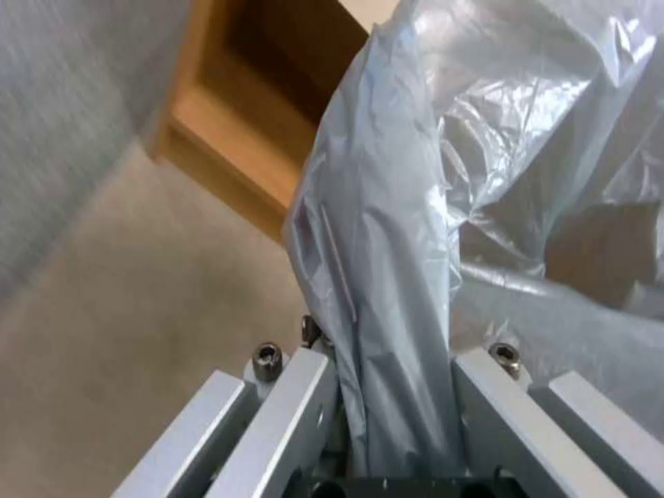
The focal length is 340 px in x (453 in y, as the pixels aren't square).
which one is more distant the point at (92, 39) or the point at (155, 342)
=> The point at (92, 39)
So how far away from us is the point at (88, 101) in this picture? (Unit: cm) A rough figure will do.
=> Around 43 cm
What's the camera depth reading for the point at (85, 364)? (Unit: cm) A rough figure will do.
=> Around 32 cm
